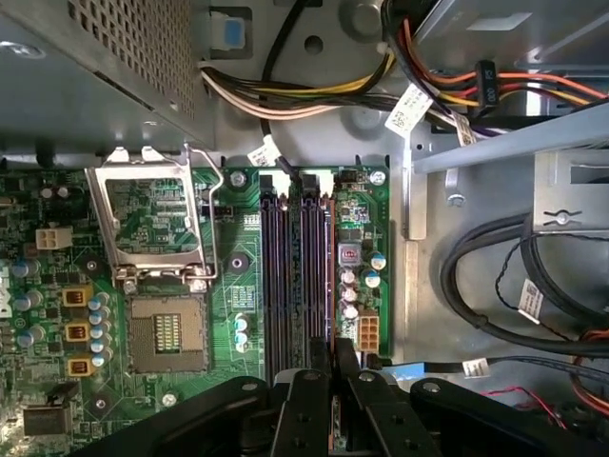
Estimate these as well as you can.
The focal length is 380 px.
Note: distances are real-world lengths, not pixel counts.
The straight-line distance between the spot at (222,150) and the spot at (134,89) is 4 inches.
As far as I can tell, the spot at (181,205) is 8 inches from the camera.
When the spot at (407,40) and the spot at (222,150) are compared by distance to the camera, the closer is the spot at (407,40).
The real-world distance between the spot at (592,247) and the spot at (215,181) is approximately 8 inches.
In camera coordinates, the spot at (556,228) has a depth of 6 inches.
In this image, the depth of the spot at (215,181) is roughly 7 inches.
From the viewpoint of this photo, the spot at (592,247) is 8 inches away.
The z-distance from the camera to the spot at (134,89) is 4 inches.
